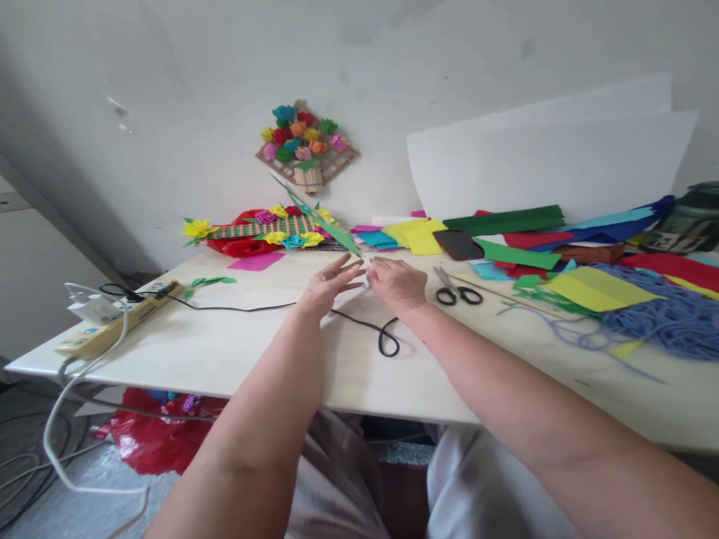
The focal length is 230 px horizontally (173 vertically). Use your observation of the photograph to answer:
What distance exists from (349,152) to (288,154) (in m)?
0.172

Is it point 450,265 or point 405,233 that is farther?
point 405,233

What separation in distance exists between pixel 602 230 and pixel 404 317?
480 mm

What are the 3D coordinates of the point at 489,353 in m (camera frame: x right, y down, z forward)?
(0.126, 0.109, 0.241)

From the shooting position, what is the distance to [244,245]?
634mm

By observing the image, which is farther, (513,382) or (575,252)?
(575,252)

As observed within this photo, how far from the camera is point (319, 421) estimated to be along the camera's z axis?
39.8 cm

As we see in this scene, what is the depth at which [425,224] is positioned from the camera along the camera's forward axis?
68.1 centimetres

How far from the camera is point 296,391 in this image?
237 millimetres

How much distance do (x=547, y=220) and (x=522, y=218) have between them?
4.8cm

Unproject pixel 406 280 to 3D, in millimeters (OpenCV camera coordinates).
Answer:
(60, 20, 313)

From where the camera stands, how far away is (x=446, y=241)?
62.1 centimetres

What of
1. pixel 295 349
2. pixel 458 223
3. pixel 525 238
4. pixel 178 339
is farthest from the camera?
pixel 458 223

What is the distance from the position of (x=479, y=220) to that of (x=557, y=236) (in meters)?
0.172

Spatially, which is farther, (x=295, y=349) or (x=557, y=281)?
(x=557, y=281)

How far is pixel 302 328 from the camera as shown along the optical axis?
29.5 centimetres

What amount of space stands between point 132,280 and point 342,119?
1457mm

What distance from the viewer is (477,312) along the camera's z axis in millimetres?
384

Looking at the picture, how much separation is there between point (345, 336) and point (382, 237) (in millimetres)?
400

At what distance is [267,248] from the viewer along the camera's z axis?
0.645 metres

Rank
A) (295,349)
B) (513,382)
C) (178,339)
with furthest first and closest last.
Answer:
1. (178,339)
2. (295,349)
3. (513,382)

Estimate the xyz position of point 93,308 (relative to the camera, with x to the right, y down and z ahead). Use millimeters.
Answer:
(-427, 83, 347)

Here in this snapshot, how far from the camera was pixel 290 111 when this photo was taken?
56.2cm
